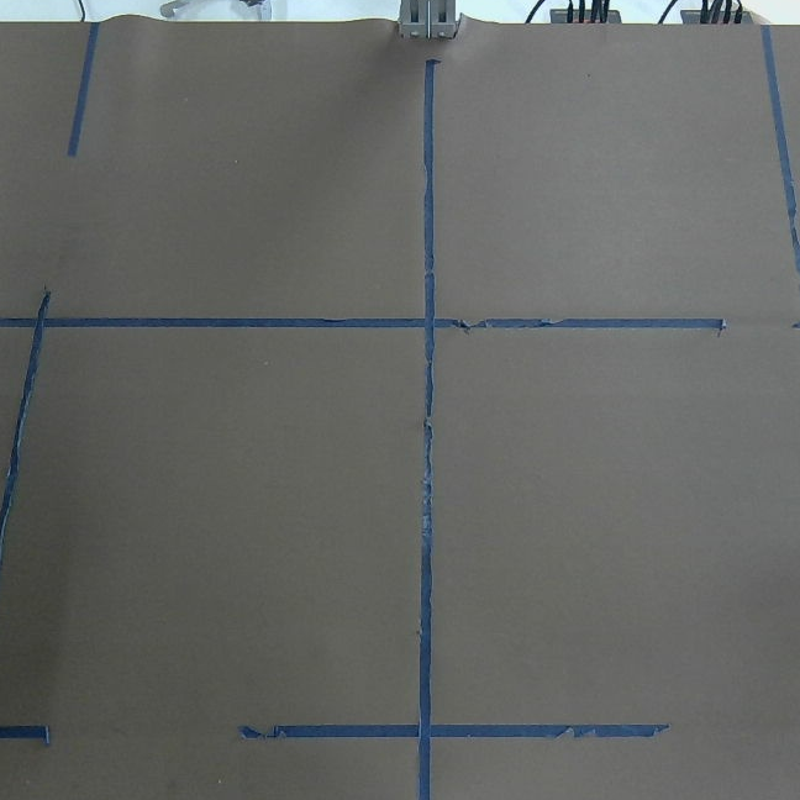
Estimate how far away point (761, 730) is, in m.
0.760
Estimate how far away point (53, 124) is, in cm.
98.1
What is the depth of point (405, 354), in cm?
88.5
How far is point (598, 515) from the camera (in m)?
0.825
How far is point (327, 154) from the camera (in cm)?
97.3
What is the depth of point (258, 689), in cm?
76.6
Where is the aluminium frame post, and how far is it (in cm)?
(426, 10), 99.1 cm
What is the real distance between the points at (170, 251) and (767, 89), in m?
0.707
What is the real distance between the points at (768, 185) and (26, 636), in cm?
89.1
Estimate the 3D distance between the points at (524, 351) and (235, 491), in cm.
32.2
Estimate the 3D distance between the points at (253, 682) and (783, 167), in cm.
78.6
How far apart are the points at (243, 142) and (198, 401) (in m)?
0.319
